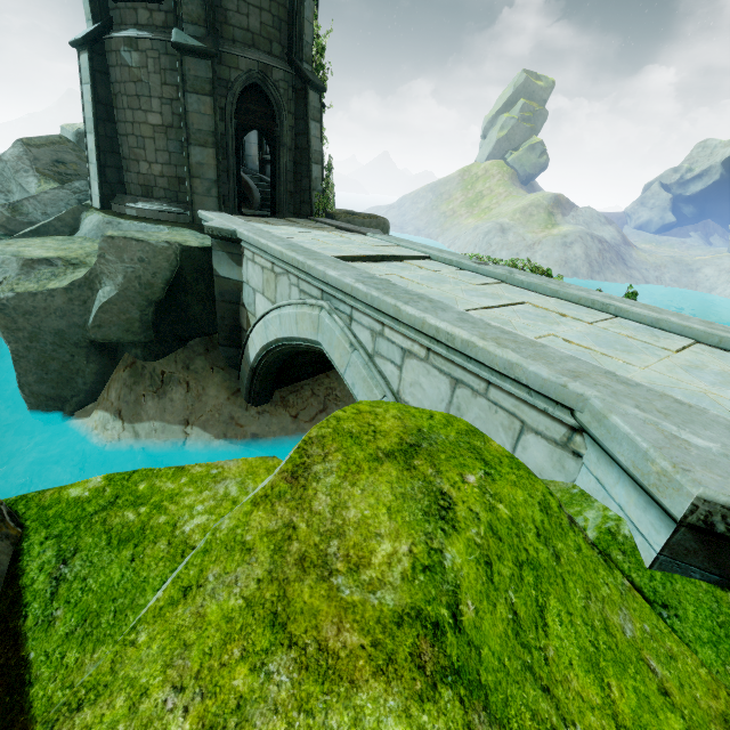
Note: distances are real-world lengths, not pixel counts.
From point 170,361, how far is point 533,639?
10073 mm

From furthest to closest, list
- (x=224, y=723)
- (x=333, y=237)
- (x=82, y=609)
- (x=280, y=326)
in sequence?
1. (x=333, y=237)
2. (x=280, y=326)
3. (x=82, y=609)
4. (x=224, y=723)

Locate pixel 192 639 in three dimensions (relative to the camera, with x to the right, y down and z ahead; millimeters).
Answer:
(-623, 989, 1315)

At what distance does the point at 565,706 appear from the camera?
54.9 inches

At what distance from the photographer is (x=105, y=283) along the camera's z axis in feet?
28.4

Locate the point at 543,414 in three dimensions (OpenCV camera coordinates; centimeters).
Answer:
(152, 42, 310)

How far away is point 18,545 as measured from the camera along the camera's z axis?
6.82 ft

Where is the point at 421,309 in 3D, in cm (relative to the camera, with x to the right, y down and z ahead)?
(63, -62, 406)

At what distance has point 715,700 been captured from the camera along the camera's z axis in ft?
5.02

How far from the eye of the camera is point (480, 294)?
19.0ft

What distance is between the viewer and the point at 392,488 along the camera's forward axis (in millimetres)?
1863

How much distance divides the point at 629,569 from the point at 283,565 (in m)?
2.13

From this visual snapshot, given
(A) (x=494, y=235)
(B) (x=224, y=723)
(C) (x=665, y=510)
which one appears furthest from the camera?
(A) (x=494, y=235)

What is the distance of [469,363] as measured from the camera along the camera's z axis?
3.60 meters

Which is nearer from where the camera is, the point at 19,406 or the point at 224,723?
the point at 224,723

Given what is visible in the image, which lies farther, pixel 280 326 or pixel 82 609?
pixel 280 326

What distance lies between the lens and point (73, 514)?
229cm

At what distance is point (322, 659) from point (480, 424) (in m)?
2.79

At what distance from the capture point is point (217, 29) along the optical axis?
9.57m

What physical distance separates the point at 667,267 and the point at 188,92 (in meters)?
51.4

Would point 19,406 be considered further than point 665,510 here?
Yes

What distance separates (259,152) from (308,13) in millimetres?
6045

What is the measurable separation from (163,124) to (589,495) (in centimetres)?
1289
